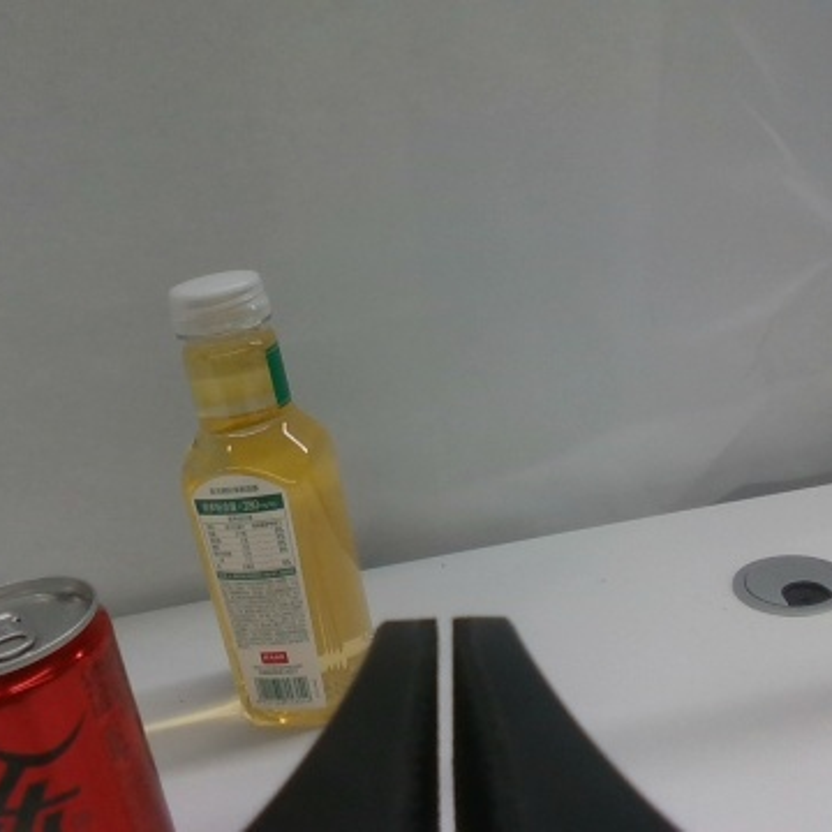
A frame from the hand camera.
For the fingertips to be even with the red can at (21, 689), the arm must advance 15.9 centimetres.
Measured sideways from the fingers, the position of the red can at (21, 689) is 12.0 centimetres left.
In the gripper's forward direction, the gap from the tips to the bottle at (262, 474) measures 29.6 centimetres.
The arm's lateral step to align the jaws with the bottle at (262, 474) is 6.9 centimetres left.
